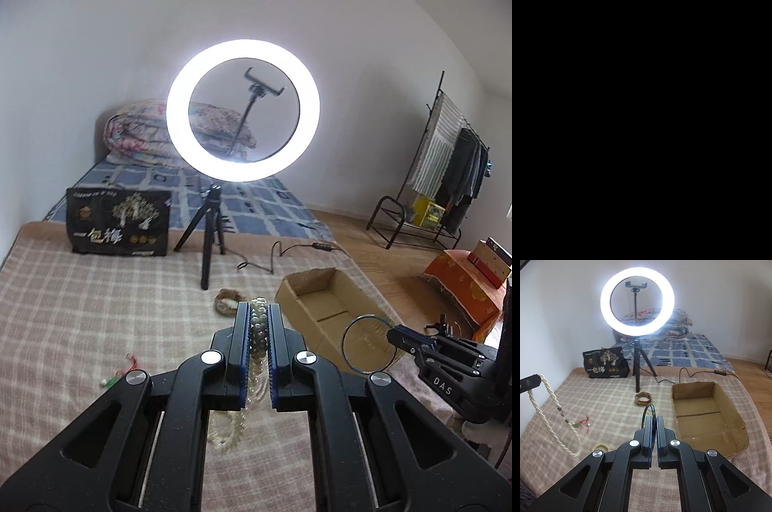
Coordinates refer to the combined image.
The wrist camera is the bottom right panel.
Estimate the distance that separates the black bag @ (606,364) and the tripod @ (637,368). (Unit: centimeters) A rough figure will do. Format: JSON -> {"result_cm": 19}
Estimate the distance that separates the box @ (710,426) and the checked blanket @ (610,403). (Unit: centimeters) A rough figure will do. Format: JSON -> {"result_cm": 35}
Estimate the distance that separates the point at (646,467) and the red-corded green charm @ (578,424). (Unit: centimeters) A rough figure will do. Format: JSON -> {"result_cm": 38}
